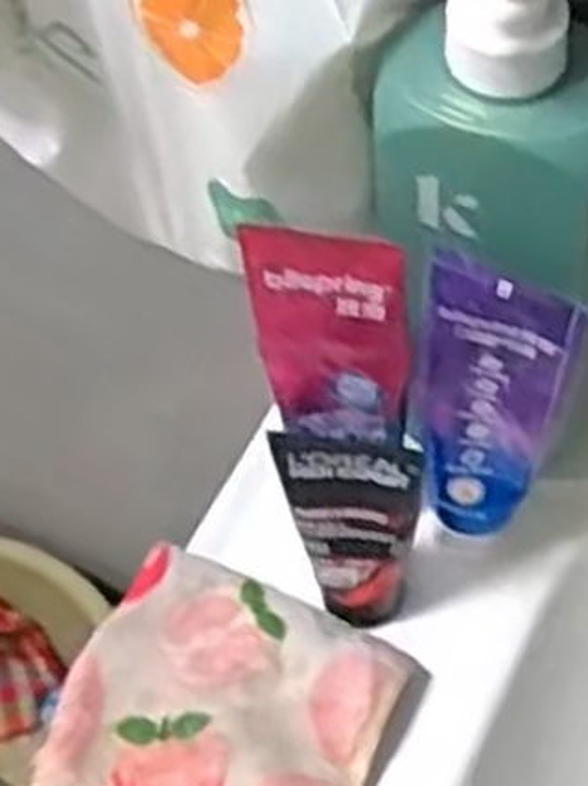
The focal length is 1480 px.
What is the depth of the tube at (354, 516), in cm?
53.0
